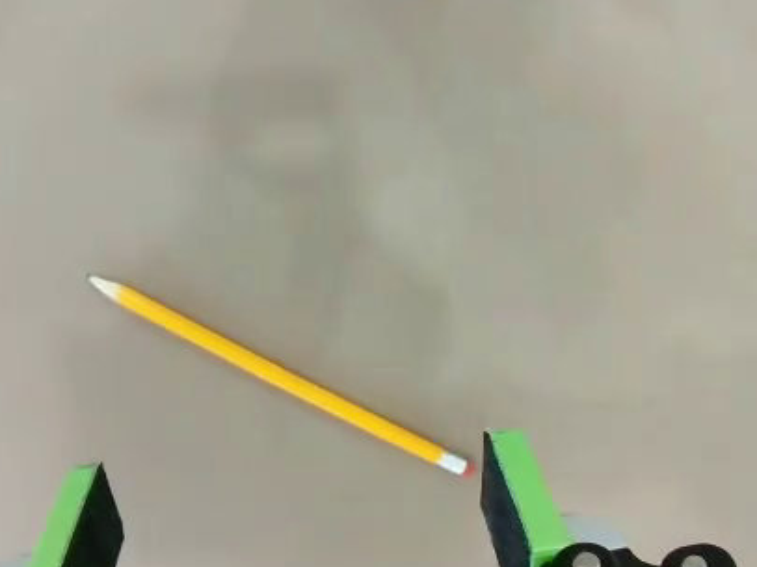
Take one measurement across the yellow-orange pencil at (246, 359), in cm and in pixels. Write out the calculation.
Actual span ~ 18.7 cm
Edges: (89, 279), (470, 474)
Apparent span = sqrt((470 - 89)**2 + (474 - 279)**2) = 428 px
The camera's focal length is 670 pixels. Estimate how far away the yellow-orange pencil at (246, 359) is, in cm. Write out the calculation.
Distance from the camera = focal length * actual span / apparent span = 670 * 18.7 / 428 = 29.3 cm
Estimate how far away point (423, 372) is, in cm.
28.0
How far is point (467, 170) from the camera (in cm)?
26.6
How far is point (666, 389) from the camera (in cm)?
28.0
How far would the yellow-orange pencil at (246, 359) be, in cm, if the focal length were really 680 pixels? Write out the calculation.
Distance from the camera = focal length * actual span / apparent span = 680 * 18.7 / 428 = 29.7 cm
